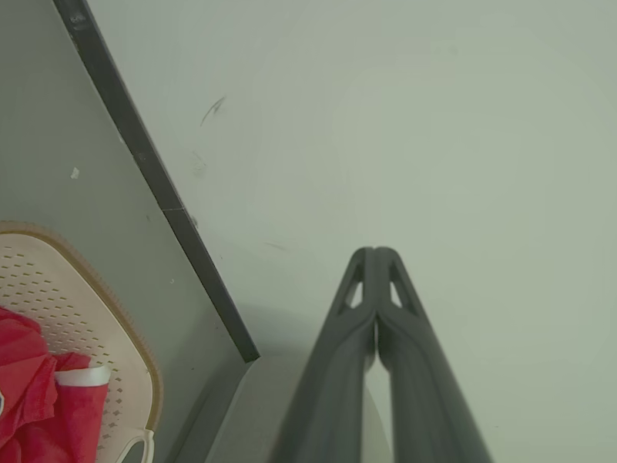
I'm wondering how far the surface at 494,347 is from the surface at 472,292. Tell me briefly.
Answer:
Best guess: 14.6 centimeters.
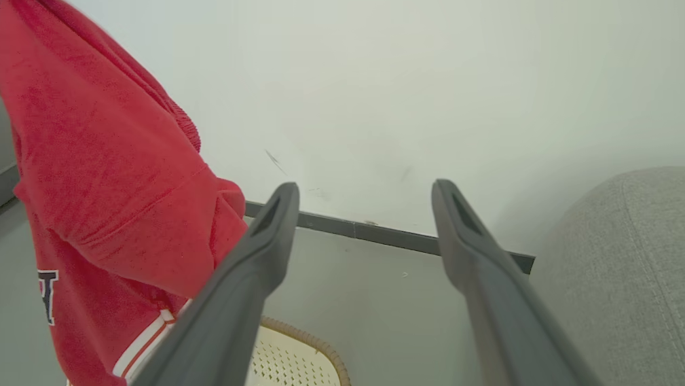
I'm wondering how far the surface at 373,119 is from the surface at 652,263. Tell me briefly.
Answer:
Best guess: 35.1 centimeters.
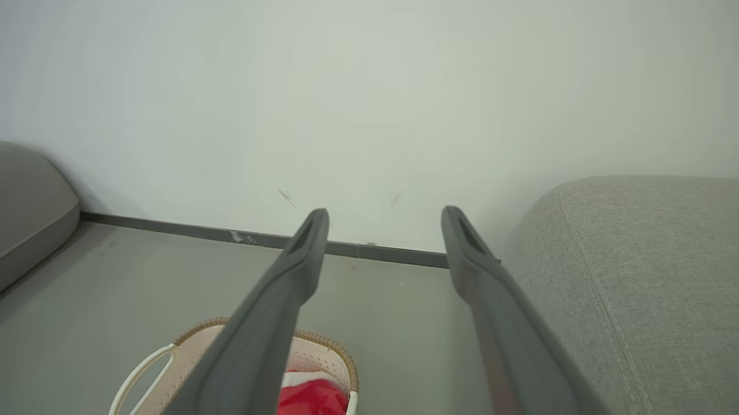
I'm wondering how far the basket located at 323,352 is from the seat located at 635,276. Tell me briefly.
Answer:
Best guess: 35.1 centimeters.
